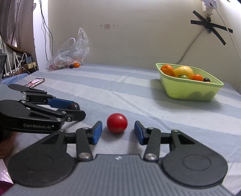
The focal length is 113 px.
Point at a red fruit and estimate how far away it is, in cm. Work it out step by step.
Position in the image: (117, 123)
Endpoints: (106, 123), (127, 123)
Size in pixels = 127 - 106 = 21 px
Real size ≈ 2.7 cm
Distance = focal length * real size / size in pixels = 113 * 2.7 / 21 = 14.5 cm
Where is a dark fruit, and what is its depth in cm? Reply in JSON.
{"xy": [74, 106], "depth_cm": 18.5}
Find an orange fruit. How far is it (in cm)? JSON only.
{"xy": [76, 64], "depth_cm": 56.3}
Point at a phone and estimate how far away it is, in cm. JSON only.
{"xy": [35, 82], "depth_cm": 36.5}
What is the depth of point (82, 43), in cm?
57.4
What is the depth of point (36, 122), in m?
0.09
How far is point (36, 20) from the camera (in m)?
0.54
